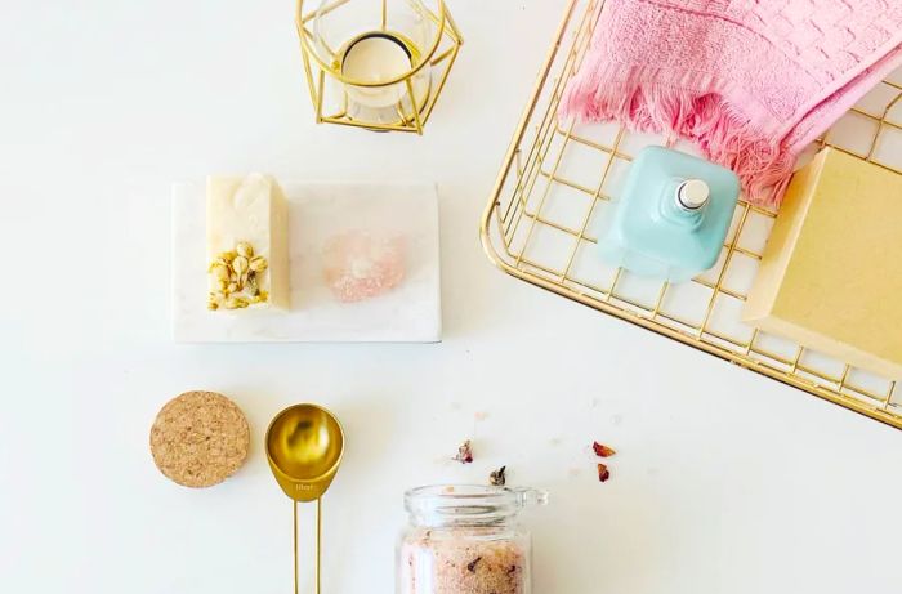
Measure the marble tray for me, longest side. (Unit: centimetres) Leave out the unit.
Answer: 15.6
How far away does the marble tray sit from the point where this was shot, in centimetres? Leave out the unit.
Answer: 77.6
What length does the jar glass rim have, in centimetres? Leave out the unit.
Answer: 7.9
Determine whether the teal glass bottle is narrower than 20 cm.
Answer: yes
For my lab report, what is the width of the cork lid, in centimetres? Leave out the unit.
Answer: 5.8
